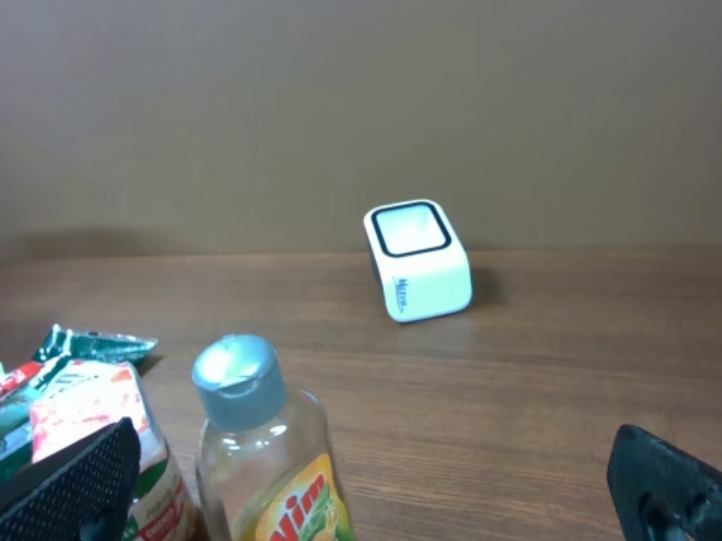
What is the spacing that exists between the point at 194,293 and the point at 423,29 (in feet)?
1.387

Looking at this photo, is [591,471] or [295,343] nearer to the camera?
[591,471]

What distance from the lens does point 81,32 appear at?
65.0 centimetres

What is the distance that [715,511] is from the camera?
6.5 centimetres

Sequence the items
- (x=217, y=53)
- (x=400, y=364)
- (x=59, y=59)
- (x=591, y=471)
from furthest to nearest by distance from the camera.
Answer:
(x=59, y=59) > (x=217, y=53) > (x=400, y=364) > (x=591, y=471)

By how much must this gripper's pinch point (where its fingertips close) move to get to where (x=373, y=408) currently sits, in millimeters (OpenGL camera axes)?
(8, -75, -295)

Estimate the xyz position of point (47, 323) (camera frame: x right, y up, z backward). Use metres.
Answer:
(-0.397, -0.068, -0.625)

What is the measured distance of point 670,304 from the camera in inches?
17.89

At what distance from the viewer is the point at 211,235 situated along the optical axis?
0.748 meters

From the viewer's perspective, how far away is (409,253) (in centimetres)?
49.6

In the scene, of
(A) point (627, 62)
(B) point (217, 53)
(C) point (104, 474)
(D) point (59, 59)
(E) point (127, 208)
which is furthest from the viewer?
(E) point (127, 208)

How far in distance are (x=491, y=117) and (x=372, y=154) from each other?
0.150 metres

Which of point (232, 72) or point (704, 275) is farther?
point (232, 72)

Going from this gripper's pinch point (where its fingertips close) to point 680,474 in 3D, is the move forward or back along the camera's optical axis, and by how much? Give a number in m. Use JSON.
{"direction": "back", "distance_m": 0.022}

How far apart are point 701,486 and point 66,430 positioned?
0.876 ft

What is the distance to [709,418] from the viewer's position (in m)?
0.325

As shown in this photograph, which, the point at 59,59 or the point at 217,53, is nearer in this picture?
the point at 217,53

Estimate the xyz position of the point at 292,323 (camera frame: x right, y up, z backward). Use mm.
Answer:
(-73, -58, -530)

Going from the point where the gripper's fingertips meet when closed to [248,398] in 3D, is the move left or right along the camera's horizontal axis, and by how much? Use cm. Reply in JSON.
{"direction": "left", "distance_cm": 4.3}

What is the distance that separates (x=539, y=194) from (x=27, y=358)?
2.021ft

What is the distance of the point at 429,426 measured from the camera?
0.361 m

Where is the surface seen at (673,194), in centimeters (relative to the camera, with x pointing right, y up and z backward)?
(34.9, 8.5, -53.1)

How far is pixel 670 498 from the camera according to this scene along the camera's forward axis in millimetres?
75

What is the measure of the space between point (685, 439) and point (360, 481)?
0.216 metres

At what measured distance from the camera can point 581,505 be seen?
0.284 m

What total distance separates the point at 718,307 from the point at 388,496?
1.161 ft

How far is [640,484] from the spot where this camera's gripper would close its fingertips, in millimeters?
48
